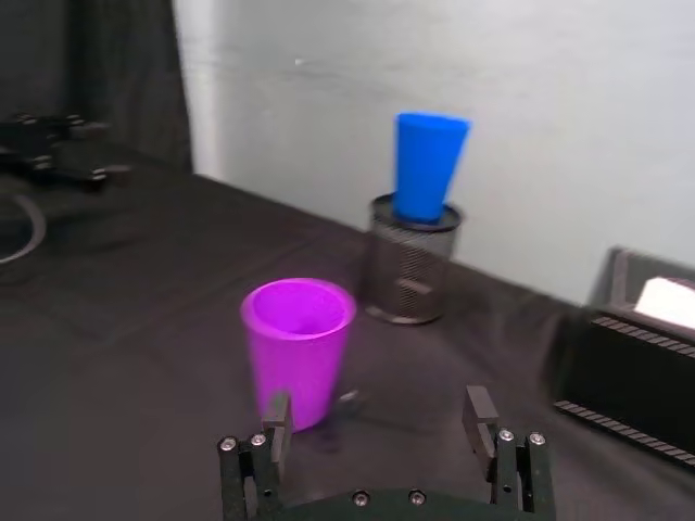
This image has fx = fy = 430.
The depth of the surface at (184, 37) is 101.4 centimeters.
The depth of the purple cup at (298, 348) is 22.9 centimeters.
The depth of the blue cup at (430, 167) is 34.7 centimeters.
The depth of the surface at (127, 377) is 29.7 centimeters.
The depth of the surface at (373, 426) is 28.5 centimeters.
The depth of the surface at (199, 107) is 106.8 centimeters.
Relative to the camera, the surface at (434, 152) sits at a depth of 33.9 centimeters.
